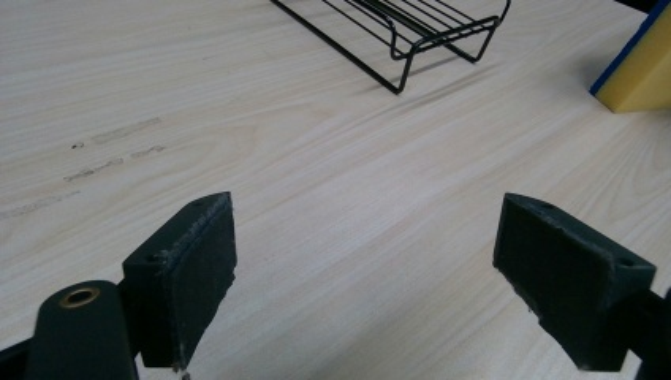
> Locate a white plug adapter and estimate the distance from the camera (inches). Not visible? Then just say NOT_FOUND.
NOT_FOUND
